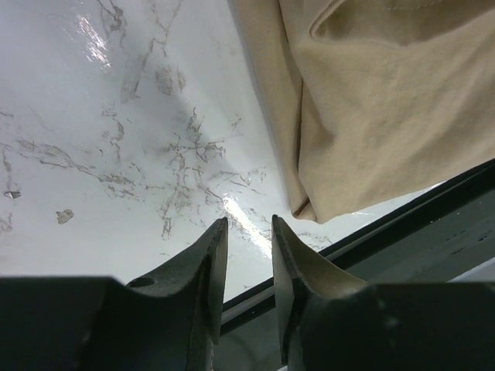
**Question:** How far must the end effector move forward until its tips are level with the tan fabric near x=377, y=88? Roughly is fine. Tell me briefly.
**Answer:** The axial distance from the jaws to the tan fabric near x=377, y=88 is 6 cm.

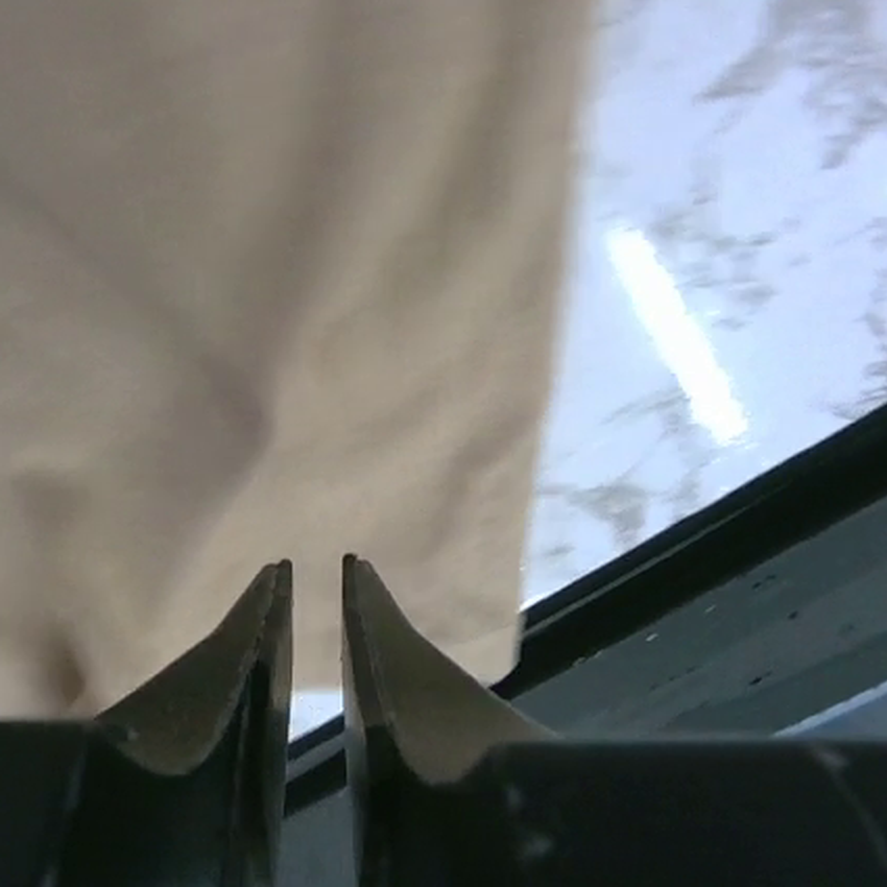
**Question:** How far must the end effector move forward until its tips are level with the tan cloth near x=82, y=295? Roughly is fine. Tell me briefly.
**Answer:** The axial distance from the jaws to the tan cloth near x=82, y=295 is 4 cm.

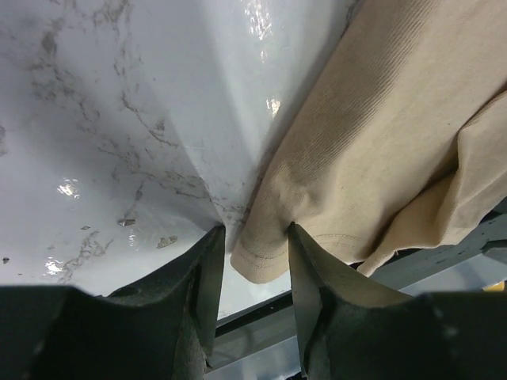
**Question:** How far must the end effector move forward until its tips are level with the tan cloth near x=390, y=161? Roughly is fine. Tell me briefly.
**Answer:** The axial distance from the jaws to the tan cloth near x=390, y=161 is 2 cm.

